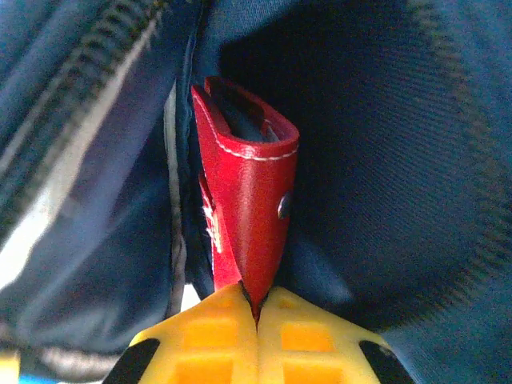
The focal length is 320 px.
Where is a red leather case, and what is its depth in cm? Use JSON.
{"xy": [246, 180], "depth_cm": 6.6}
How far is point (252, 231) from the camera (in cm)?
7.1
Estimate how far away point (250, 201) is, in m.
0.068
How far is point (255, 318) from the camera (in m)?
0.076
